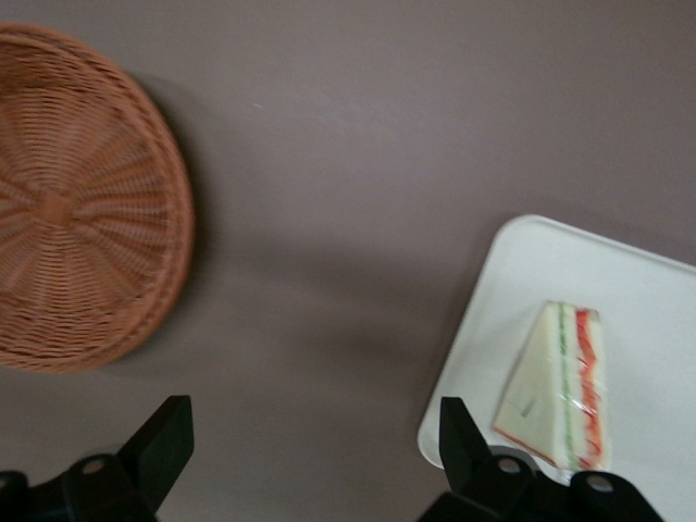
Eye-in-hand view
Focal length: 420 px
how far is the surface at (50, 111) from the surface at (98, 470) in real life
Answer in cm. ~39.7 cm.
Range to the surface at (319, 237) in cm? ~39.7 cm.
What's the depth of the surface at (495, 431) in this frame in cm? ~42.0 cm.
